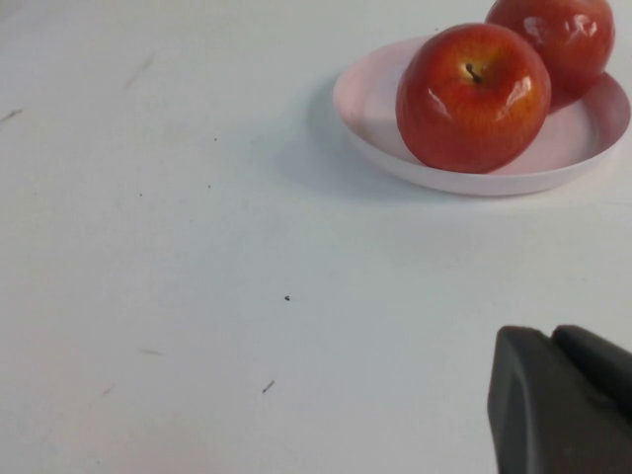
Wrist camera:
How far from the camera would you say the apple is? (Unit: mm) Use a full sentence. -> The apple has a depth from the camera of 303 millimeters.
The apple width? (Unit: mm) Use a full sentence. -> The real width of the apple is roughly 80 millimeters.
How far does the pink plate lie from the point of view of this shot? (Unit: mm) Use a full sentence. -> From the lens, the pink plate is about 423 millimeters away.
